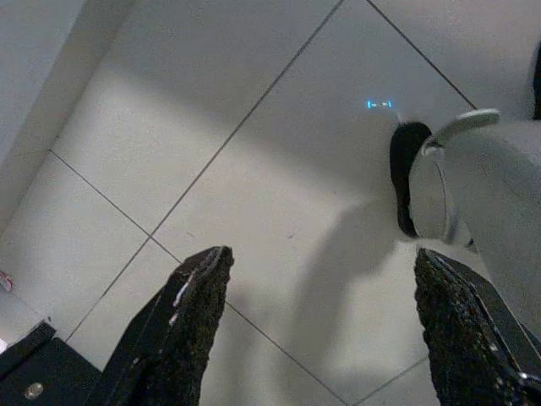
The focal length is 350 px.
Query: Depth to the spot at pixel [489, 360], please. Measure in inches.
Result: 2.8 inches
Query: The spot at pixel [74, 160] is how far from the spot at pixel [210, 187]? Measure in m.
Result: 0.290 metres
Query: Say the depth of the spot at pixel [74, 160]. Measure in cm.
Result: 69.2 centimetres
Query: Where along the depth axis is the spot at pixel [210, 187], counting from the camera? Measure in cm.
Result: 65.6 centimetres
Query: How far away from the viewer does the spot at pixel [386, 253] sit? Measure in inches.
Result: 24.6 inches
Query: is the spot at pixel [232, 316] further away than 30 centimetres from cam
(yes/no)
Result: yes
